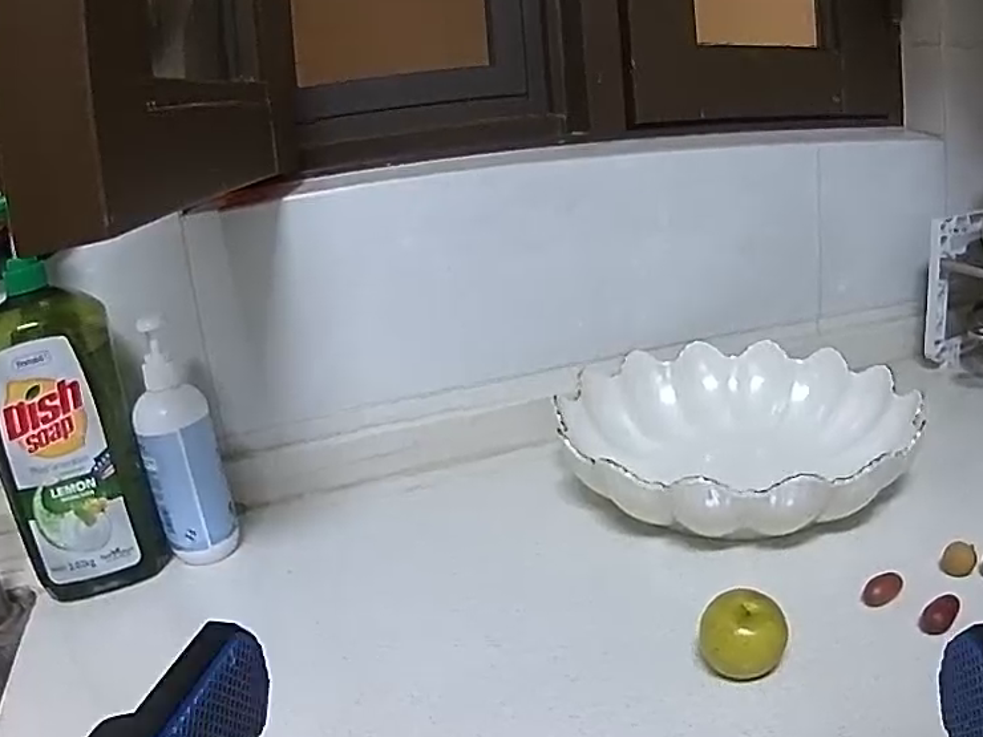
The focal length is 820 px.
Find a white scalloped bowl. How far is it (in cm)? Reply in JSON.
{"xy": [740, 437], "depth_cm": 69.9}
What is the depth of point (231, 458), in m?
0.634
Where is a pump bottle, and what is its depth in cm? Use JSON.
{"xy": [185, 457], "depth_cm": 52.9}
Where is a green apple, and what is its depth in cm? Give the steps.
Position in the image: (743, 632)
Endpoints: (697, 629), (788, 642)
Apparent size = √((788 - 697)² + (642 - 629)²) = 92 px
Actual size ≈ 4.9 cm
Depth = focal length × actual size / apparent size = 820 × 4.9 / 92 = 43.7 cm
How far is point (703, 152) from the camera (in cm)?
72.7
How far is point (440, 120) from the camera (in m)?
0.762
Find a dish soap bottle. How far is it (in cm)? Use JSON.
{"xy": [63, 444], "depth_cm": 47.4}
